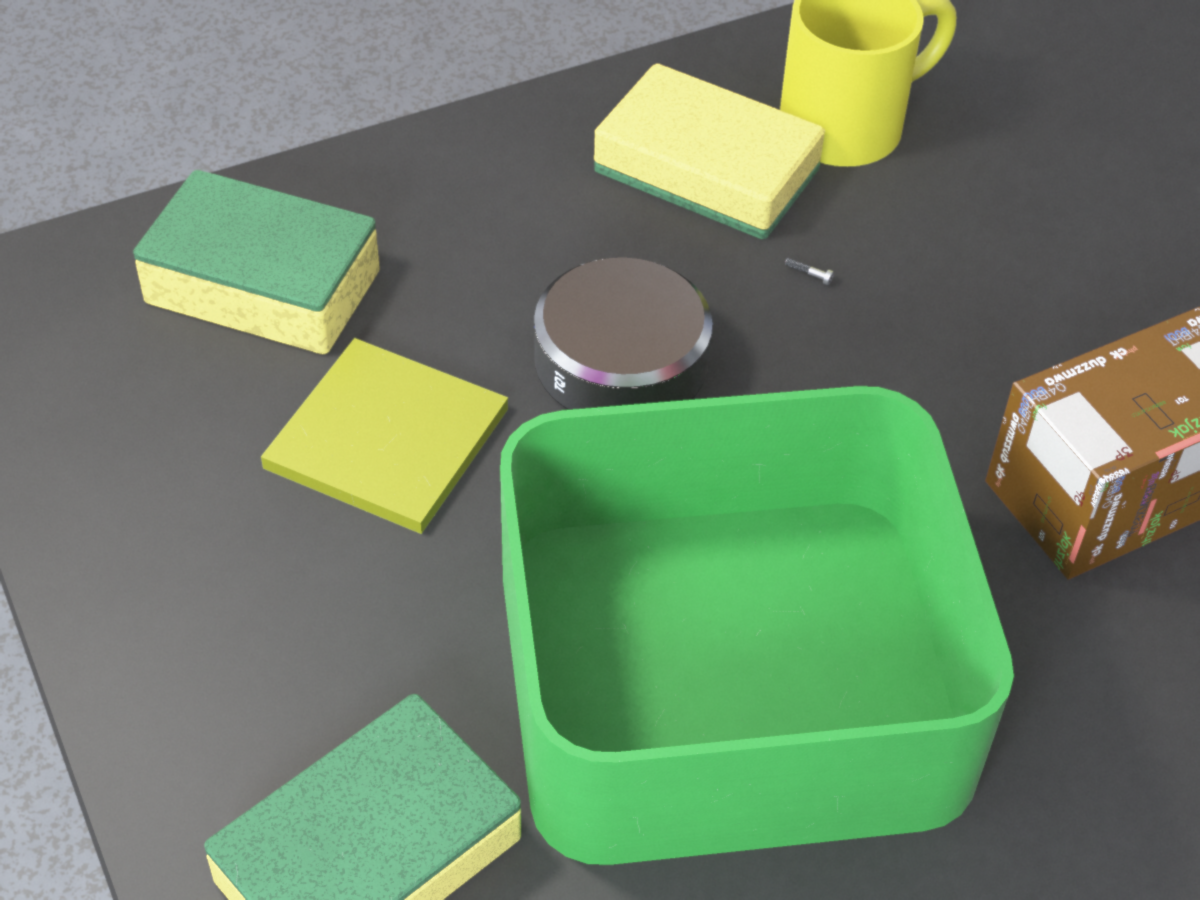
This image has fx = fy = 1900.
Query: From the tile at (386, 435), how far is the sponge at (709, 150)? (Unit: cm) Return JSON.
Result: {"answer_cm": 24.0}
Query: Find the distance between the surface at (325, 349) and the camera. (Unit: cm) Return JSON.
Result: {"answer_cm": 92.7}
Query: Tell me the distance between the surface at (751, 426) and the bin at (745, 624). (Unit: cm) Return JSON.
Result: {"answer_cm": 8.7}
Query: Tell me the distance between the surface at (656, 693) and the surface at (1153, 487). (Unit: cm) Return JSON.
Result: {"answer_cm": 23.5}
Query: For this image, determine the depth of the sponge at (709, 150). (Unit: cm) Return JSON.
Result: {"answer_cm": 99.1}
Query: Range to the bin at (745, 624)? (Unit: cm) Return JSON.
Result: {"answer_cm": 83.1}
